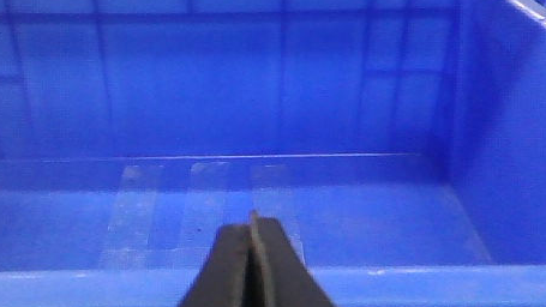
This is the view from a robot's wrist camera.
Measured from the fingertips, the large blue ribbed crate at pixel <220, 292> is 0.031 meters away.
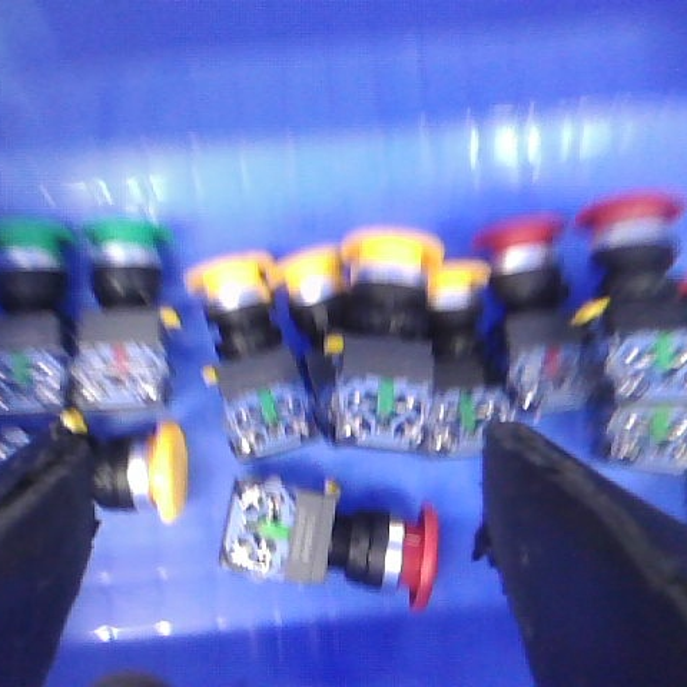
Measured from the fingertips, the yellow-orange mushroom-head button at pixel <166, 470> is 0.153 meters away.
